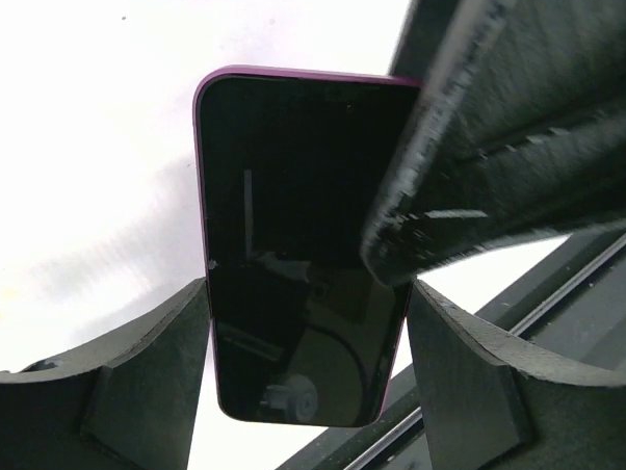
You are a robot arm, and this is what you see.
Q1. What's the as-the-crow-flies distance from the phone at (x=292, y=245) to point (x=412, y=47)? Answer in inches.
A1. around 3 in

Q2. Depth of point (x=532, y=261) from the viewer? Answer in inches.
A2. around 11 in

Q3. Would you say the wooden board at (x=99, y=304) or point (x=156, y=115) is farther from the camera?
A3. I don't see any wooden board in this image.

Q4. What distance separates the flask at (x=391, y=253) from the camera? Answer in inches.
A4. This image doesn't seem to have a flask in it.

Q5. Need depth of point (x=198, y=351) from the camera. Answer in inches.
A5. around 5 in

